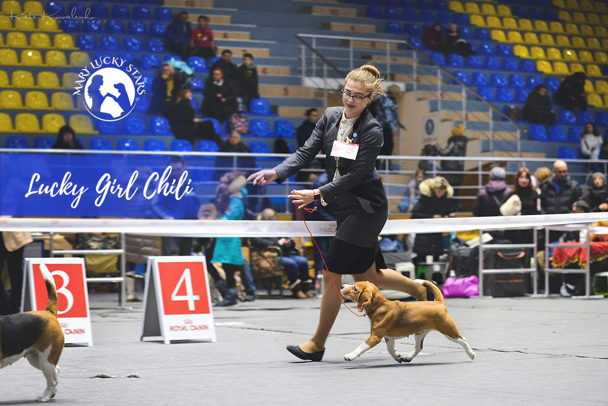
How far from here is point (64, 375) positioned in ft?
15.3

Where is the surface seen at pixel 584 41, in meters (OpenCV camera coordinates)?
(7.23, -4.15, 22.34)

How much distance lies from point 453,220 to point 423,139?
11243mm

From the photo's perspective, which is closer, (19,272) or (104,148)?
(19,272)

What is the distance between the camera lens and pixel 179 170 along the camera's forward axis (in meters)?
11.2

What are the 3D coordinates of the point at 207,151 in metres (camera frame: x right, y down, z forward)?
(-1.60, -0.85, 14.40)

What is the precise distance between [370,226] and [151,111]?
32.2ft

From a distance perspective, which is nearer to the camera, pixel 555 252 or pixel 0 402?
pixel 0 402

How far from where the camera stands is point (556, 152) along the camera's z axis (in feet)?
63.2

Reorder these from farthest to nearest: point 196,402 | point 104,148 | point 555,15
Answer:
point 555,15 → point 104,148 → point 196,402

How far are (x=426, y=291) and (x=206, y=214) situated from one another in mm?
6369

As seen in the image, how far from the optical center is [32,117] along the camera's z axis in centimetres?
1428

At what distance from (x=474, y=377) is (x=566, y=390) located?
0.55 m

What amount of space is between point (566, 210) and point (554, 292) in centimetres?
138

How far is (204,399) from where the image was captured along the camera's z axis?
390 centimetres

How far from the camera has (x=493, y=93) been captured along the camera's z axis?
791 inches

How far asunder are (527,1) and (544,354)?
1873cm

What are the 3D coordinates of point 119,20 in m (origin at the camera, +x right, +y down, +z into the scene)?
(-3.44, -3.40, 16.16)

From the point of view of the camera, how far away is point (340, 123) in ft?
16.8

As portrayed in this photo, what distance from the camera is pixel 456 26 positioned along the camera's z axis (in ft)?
67.2

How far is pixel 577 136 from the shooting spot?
19.8 meters

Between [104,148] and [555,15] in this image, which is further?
[555,15]

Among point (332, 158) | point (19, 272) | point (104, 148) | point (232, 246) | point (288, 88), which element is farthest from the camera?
point (288, 88)
